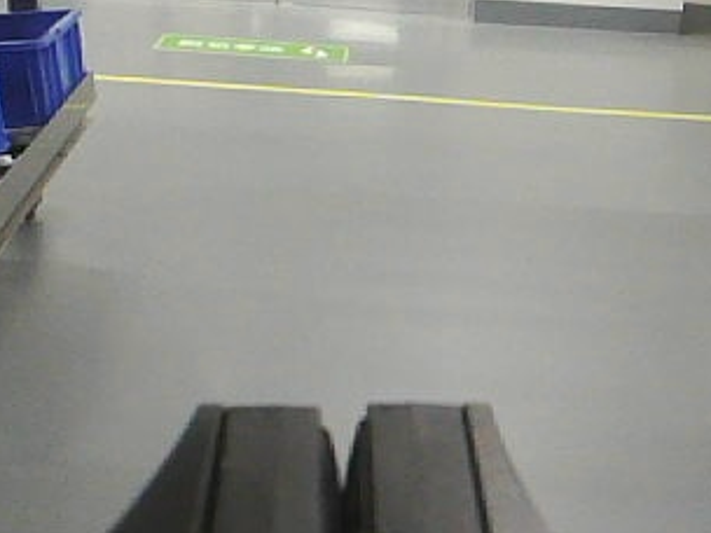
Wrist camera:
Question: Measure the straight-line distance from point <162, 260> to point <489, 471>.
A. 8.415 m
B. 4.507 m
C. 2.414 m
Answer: C

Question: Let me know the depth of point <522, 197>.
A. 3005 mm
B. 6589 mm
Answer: A

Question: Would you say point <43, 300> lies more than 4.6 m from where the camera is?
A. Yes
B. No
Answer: B

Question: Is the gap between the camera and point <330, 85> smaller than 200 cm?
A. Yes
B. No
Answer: B

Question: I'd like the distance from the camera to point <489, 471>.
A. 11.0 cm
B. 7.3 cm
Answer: A

